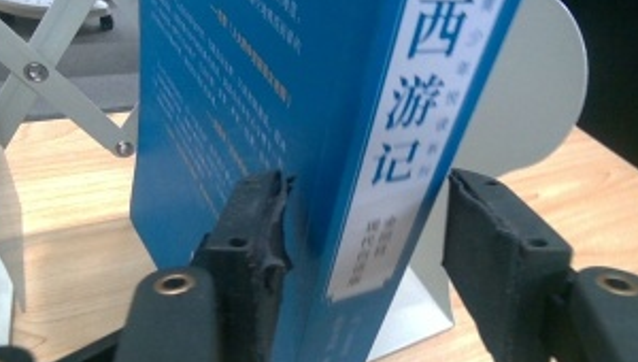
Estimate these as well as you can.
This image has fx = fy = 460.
Q: How far is the point at (x=511, y=79) from where the picture was taken?
A: About 0.199m.
Q: Depth to the blue book at (x=292, y=118), please.
A: About 0.090m.
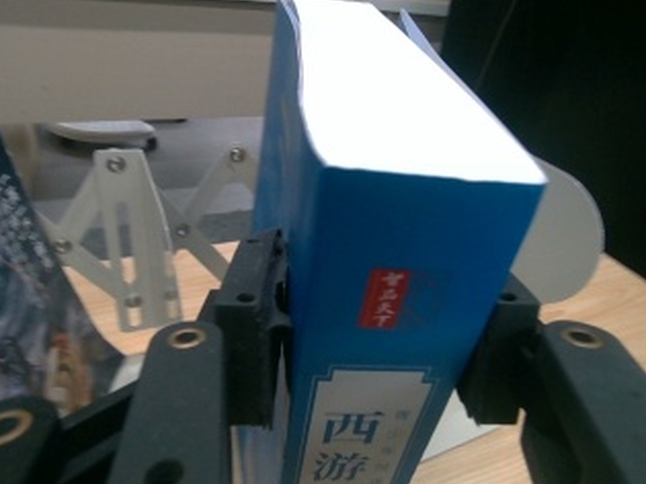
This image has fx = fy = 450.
Q: How far is the blue book at (x=396, y=240) from where the picture was taken?
A: About 0.064m.
Q: Depth to the point at (x=575, y=48), please.
A: About 1.281m.
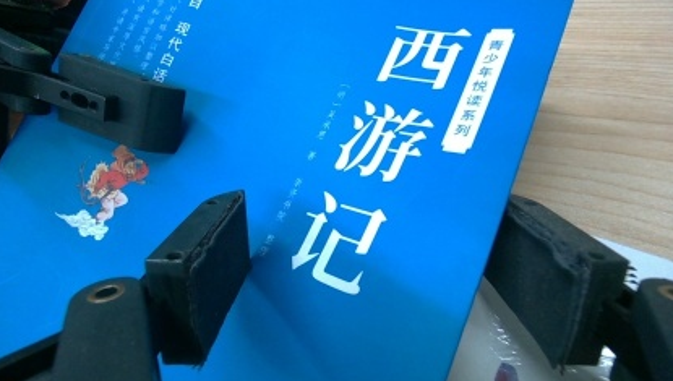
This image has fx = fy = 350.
Q: How far is the point at (x=122, y=180) from where the picture was taken?
A: About 0.118m.
Q: Depth to the point at (x=206, y=235), please.
A: About 0.069m.
